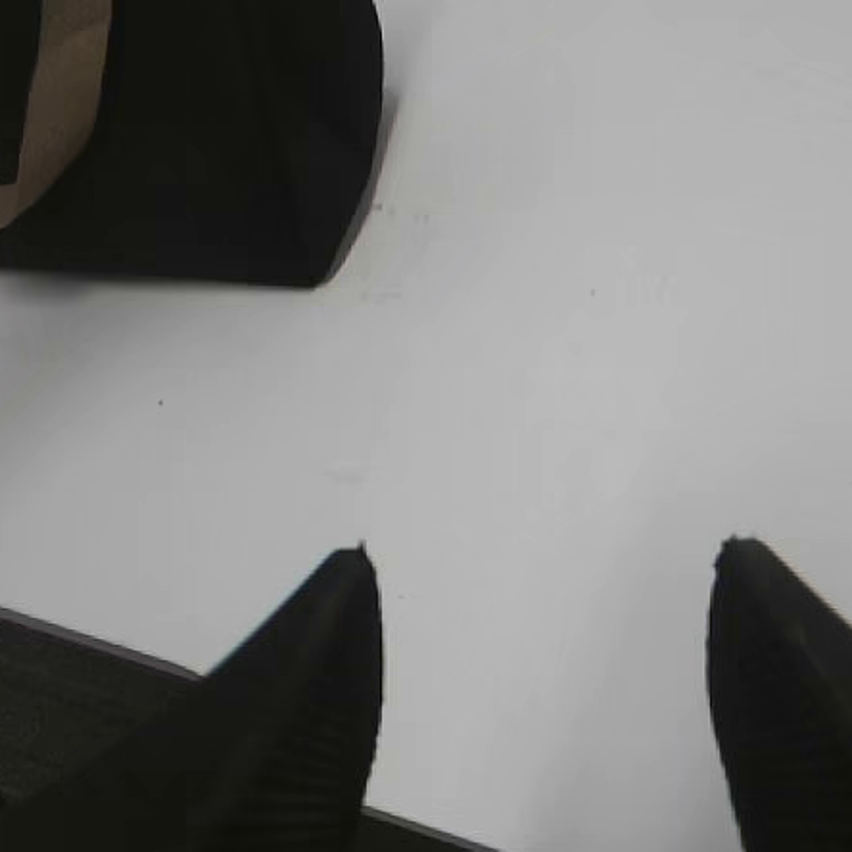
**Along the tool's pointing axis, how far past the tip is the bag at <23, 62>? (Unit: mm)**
295

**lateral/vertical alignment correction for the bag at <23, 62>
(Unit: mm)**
left by 196 and up by 50

